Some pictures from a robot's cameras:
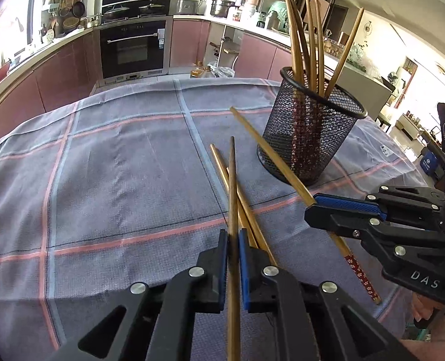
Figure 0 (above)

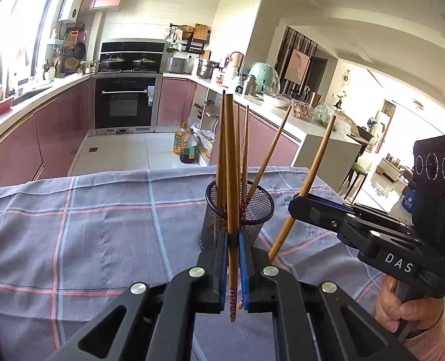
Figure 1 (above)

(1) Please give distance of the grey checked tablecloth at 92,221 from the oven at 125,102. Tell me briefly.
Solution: Looks like 85.4 inches.
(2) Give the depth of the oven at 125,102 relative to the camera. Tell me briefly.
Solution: That's 75.6 inches.
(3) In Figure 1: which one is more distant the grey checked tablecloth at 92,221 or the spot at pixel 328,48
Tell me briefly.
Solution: the spot at pixel 328,48
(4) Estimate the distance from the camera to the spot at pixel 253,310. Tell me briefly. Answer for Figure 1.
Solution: Roughly 2.5 inches from the viewpoint.
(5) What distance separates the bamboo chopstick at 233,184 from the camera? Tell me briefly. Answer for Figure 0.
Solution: It's about 6.1 inches away.
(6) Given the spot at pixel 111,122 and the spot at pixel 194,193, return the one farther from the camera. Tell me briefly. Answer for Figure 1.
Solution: The farther one is the spot at pixel 111,122.
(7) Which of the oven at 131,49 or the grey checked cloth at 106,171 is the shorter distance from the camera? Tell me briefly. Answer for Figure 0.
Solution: The grey checked cloth is nearer the lens.
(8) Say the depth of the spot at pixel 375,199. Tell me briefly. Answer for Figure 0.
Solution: 4.2 inches from the camera.
